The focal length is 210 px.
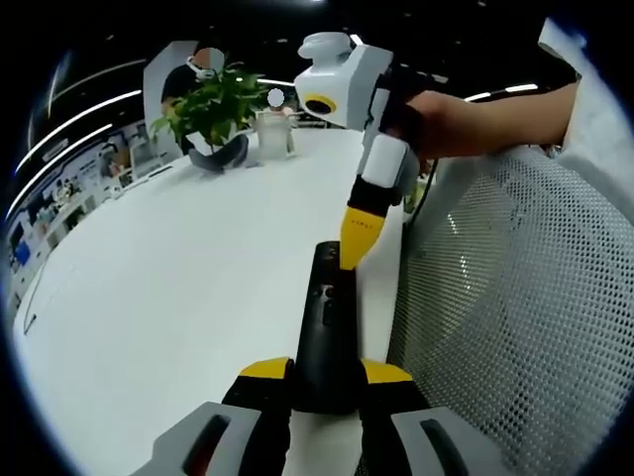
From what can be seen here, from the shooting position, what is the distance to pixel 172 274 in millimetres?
186

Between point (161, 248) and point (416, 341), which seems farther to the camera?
point (161, 248)

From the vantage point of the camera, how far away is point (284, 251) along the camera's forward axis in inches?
8.58

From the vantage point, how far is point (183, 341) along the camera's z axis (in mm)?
129

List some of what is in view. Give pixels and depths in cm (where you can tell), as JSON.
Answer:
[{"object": "green potted plant", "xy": [210, 104], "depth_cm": 39.4}, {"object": "remote", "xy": [325, 332], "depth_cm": 11.7}, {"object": "white table", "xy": [178, 288], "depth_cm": 17.3}, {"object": "small clear container", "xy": [271, 134]}]

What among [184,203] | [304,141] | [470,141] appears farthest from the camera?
[304,141]

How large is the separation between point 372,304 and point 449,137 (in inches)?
6.07

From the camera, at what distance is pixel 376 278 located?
0.18 m

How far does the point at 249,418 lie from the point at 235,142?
619 millimetres

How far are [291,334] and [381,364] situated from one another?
0.07m

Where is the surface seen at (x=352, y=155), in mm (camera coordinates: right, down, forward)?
(71, -286, 563)

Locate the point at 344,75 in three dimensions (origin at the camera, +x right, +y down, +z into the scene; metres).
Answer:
(0.011, -0.116, 0.101)

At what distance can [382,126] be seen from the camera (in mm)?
105

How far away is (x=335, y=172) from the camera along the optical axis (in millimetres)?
426

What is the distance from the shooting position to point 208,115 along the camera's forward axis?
1.364 feet

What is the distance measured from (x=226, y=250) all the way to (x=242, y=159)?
39.6cm

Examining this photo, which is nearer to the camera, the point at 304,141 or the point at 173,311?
the point at 173,311

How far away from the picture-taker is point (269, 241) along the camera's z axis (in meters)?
0.23
